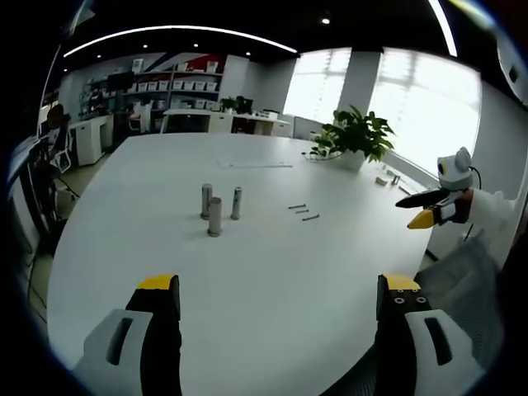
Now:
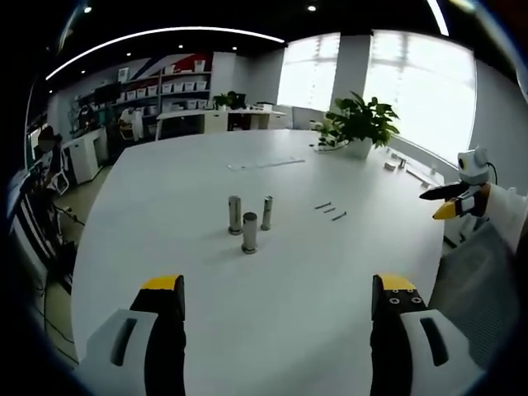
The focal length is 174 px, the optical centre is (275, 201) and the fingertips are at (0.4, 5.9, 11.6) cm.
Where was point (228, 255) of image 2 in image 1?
[193, 235]
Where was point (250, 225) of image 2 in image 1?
[215, 209]
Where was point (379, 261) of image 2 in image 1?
[349, 262]
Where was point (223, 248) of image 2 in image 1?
[191, 229]
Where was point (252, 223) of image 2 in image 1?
[216, 206]
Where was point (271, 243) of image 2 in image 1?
[236, 231]
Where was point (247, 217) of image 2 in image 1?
[212, 201]
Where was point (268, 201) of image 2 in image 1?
[238, 192]
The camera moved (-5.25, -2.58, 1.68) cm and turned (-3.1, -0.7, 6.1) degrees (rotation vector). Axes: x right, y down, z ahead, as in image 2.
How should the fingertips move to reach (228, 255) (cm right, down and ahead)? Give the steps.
Match in image 1: (193, 235)
Lens distortion: too large to triangulate
Estimated depth ≈ 25.0 cm
Right of the camera ≈ -7.2 cm
Down from the camera ≈ 8.3 cm
From the fingertips = (right, down, depth) - fingertips = (-7.2, 8.3, 25.0) - (0.4, 5.9, 11.6) = (-7.6, 2.4, 13.4) cm
Between the fingers? no
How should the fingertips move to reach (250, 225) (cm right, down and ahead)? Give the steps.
Match in image 1: (215, 209)
Lens distortion: too large to triangulate
Estimated depth ≈ 23.3 cm
Right of the camera = (x - centre x) × depth / focal length = (250 - 275) × 23.3 / 174 = -3.3 cm
Down from the camera = (y - centre y) × depth / focal length = (225 - 201) × 23.3 / 174 = 3.2 cm
From the fingertips = (right, down, depth) - fingertips = (-3.3, 3.2, 23.3) - (0.4, 5.9, 11.6) = (-3.7, -2.7, 11.7) cm
Between the fingers? no
